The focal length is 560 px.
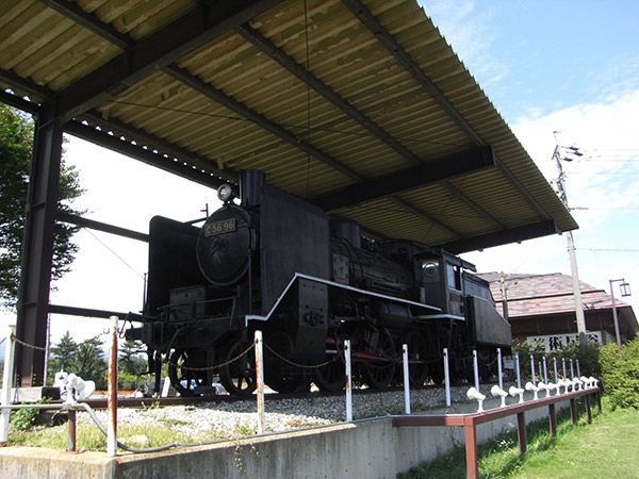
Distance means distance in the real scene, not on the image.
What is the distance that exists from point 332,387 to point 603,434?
18.4 feet

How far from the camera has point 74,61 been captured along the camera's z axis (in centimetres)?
880

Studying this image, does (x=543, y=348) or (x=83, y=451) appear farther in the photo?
(x=543, y=348)

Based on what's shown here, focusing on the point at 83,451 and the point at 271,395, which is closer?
the point at 83,451

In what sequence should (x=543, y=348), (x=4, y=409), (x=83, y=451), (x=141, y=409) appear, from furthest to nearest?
(x=543, y=348) → (x=141, y=409) → (x=4, y=409) → (x=83, y=451)

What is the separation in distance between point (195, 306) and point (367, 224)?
952 centimetres

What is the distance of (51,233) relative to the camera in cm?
881

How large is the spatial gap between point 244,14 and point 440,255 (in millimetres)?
7950

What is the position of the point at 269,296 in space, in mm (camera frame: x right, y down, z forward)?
(-711, 818, 8055)

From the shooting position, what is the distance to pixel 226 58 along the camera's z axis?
8.98 meters

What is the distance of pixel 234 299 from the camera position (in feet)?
26.3

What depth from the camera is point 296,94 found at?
10211 millimetres

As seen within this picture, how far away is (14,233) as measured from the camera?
1888cm

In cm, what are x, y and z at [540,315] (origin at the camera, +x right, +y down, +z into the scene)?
(966, 333, 2453)

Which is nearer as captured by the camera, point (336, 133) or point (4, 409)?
point (4, 409)

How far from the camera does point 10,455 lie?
4.19 metres

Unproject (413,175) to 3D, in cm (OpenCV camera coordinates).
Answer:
(228, -156, 1357)

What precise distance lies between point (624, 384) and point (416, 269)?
7.20 m

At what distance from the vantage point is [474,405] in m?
9.00

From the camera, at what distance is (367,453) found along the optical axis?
617 centimetres

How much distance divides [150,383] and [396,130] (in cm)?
749

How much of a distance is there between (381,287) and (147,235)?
4841 mm

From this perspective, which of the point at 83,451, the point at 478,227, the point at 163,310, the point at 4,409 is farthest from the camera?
the point at 478,227
